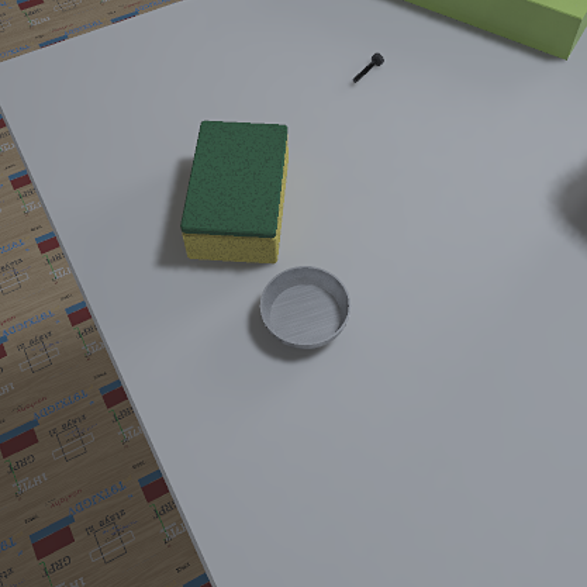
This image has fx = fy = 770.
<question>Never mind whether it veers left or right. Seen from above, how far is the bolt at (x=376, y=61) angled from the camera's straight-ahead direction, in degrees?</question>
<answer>41</answer>
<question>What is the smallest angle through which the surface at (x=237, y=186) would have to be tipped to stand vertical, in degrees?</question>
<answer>90</answer>
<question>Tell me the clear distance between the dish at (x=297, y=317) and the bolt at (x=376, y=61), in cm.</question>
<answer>17.2</answer>
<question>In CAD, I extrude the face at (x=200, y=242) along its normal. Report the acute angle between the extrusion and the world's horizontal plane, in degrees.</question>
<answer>1</answer>
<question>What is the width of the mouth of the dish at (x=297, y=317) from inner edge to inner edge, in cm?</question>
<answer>5.0</answer>
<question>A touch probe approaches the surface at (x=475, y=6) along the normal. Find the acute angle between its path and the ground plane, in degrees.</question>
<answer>0</answer>
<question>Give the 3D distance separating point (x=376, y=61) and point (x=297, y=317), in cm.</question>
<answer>22.4</answer>
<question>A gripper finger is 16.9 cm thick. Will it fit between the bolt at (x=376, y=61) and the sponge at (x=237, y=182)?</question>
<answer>No</answer>
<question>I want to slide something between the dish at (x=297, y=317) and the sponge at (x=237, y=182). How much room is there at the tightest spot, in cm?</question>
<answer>1.5</answer>
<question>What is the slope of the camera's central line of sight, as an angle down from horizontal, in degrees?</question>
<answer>59</answer>
